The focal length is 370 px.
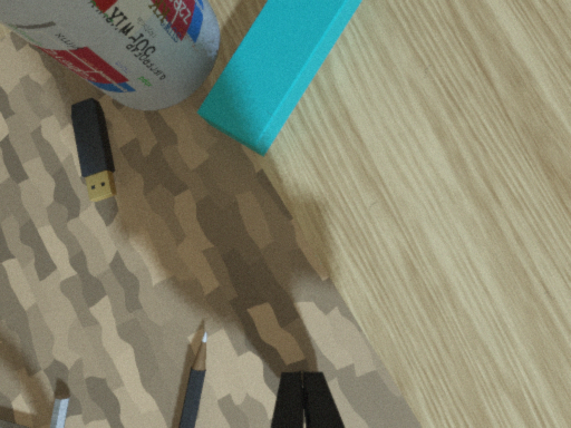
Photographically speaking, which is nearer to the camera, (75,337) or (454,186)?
(454,186)

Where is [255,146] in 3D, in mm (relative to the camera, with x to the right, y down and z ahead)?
(-12, -28, 153)

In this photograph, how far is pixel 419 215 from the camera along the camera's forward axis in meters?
0.153

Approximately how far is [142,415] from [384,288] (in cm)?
12.1

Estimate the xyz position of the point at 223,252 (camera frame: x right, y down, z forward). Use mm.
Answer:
(-28, 17, 166)

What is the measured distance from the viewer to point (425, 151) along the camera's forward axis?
0.156 meters

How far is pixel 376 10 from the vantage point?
0.167 metres

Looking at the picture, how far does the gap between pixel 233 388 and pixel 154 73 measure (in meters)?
0.136

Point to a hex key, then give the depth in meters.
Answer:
(56,417), 0.165 meters

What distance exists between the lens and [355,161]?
16.1 cm

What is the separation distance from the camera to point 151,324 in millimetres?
168

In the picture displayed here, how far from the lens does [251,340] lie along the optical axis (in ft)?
0.522

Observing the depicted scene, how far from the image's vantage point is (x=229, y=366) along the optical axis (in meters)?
0.160

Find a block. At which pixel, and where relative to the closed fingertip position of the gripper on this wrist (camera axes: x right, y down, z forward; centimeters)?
(273, 68), offset (-1.2, -13.0, 0.4)

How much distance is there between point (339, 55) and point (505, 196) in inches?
3.69

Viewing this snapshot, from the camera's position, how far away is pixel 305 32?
0.504 ft

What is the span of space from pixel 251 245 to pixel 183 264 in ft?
0.109

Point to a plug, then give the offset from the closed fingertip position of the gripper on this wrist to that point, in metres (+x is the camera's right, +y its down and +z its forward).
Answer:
(94,148), offset (-0.099, -0.100, 0.026)
